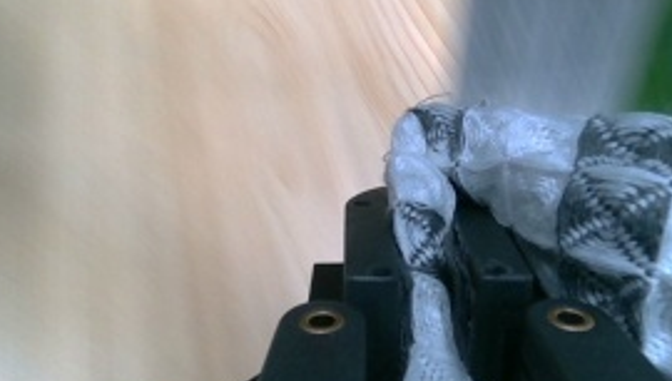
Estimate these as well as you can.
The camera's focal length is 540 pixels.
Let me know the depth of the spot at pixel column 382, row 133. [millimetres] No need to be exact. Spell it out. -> two hundred forty-two millimetres
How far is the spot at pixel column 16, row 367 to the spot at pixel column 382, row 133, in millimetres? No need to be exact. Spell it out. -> one hundred sixty millimetres
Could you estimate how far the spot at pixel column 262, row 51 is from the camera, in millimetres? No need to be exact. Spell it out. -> two hundred fifty-nine millimetres
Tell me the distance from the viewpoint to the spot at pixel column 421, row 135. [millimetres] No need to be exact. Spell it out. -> one hundred one millimetres
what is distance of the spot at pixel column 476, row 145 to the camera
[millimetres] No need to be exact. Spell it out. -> ninety-five millimetres
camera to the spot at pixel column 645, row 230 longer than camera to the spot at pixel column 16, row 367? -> nope
